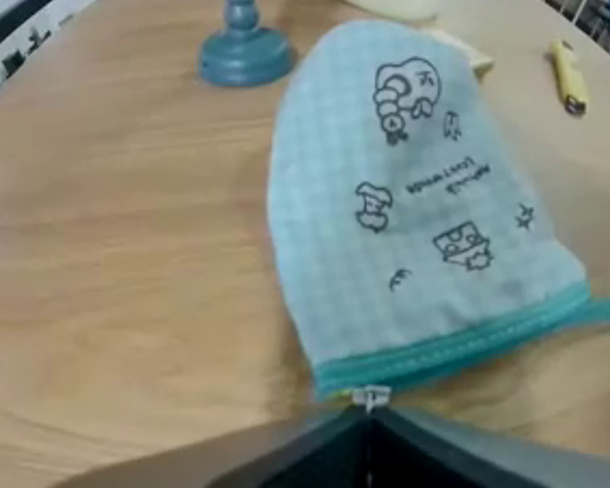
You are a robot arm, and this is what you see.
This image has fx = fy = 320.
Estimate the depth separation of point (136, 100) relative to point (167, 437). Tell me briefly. The distance from the camera to point (136, 100) exceeds that to point (167, 437) by 11.3 cm.
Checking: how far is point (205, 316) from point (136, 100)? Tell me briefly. Point (136, 100) lies at a distance from point (205, 316) of about 17.8 cm.
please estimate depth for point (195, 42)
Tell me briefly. From where the picture was taken, point (195, 42) is about 26.9 cm away.
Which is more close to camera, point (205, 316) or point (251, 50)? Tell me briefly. Of point (205, 316) and point (251, 50), the camera is closer to point (205, 316).
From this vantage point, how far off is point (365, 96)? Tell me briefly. The camera is separated from point (365, 96) by 14.2 cm.
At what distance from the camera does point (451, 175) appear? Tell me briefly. The estimated depth of point (451, 175) from the camera is 15.0 cm.
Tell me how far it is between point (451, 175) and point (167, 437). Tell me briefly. The Euclidean distance from point (451, 175) to point (167, 437) measures 16.8 cm.
